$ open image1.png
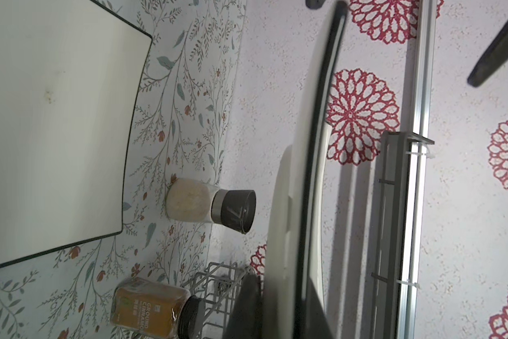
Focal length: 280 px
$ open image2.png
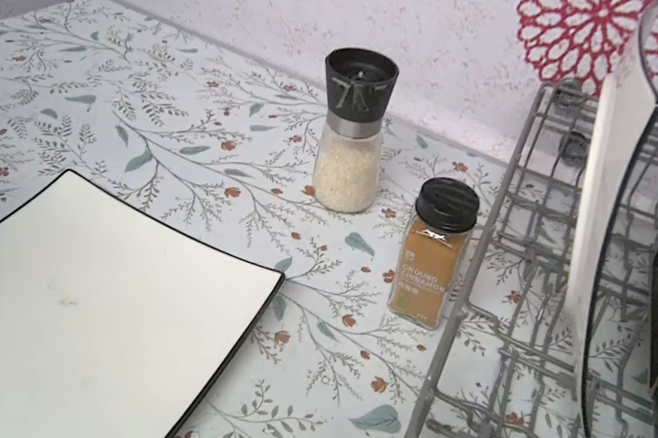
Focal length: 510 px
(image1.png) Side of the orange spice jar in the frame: left.
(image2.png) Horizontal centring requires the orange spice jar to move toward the left.
